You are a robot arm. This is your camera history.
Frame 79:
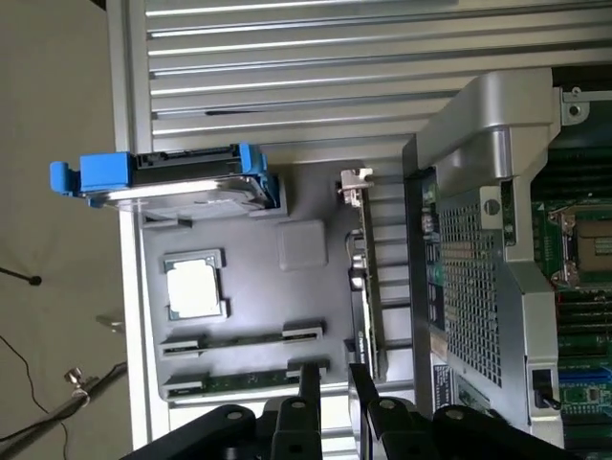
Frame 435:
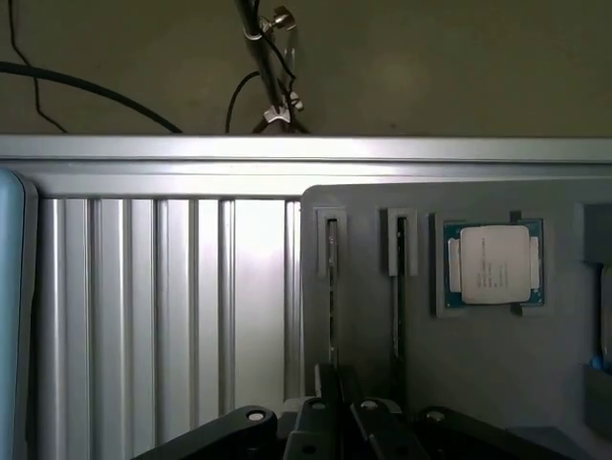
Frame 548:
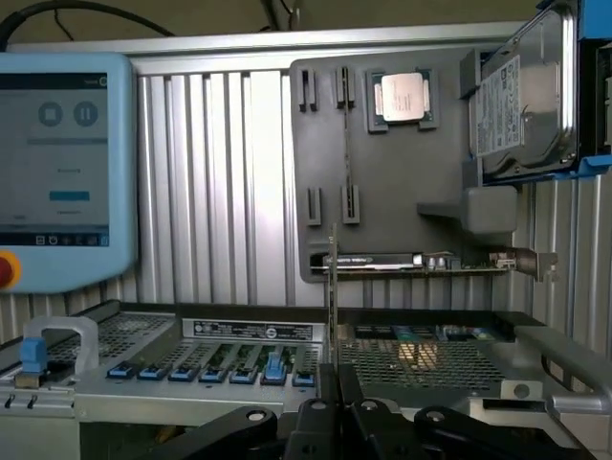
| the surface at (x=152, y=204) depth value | 38 centimeters. |
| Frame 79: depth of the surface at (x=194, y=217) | 33 centimeters. |
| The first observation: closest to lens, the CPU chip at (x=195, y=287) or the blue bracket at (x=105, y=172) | The blue bracket. |
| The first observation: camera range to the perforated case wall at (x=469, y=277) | 26 centimeters. |
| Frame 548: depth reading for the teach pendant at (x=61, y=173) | 36 centimeters. |
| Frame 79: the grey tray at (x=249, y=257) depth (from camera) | 36 centimeters. |
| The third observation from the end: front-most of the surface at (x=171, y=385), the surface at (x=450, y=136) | The surface at (x=450, y=136). |
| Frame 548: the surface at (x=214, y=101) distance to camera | 38 centimeters. |
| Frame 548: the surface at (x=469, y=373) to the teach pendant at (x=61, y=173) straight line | 39 centimeters. |
